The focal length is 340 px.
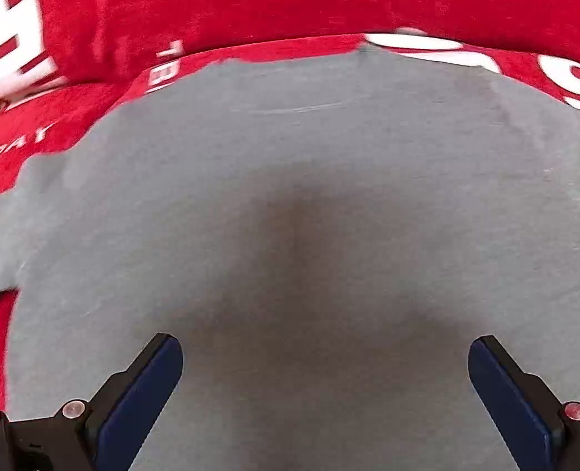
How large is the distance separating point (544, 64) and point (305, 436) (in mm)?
379

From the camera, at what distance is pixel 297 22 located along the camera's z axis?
27.9 centimetres

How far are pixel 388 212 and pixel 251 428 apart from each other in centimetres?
13.0

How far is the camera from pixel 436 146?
200 millimetres

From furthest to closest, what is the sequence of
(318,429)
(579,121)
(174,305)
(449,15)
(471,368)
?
1. (449,15)
2. (579,121)
3. (174,305)
4. (318,429)
5. (471,368)

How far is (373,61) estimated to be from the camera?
25.8cm

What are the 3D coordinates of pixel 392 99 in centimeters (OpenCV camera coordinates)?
(7.3, -10.0, 22.9)

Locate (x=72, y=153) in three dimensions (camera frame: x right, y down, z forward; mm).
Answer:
(-209, -77, 273)

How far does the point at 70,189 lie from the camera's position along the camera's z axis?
0.777ft

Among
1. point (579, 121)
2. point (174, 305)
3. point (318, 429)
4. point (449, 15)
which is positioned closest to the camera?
point (318, 429)

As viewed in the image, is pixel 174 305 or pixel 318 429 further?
pixel 174 305

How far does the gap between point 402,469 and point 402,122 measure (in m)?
0.206

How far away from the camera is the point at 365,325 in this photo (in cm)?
15.2

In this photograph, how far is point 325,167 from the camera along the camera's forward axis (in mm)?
203

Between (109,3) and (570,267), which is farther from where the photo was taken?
(109,3)

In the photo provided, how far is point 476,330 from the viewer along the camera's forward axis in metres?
0.140

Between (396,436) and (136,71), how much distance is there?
1.401 ft

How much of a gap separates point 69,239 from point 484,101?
32.0 centimetres

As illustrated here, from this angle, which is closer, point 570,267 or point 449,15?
point 570,267

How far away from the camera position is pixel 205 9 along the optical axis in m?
0.269

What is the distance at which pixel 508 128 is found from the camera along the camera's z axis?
199 millimetres

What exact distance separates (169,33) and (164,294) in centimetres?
27.6

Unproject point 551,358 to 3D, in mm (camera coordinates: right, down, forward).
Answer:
(127, 62, 124)
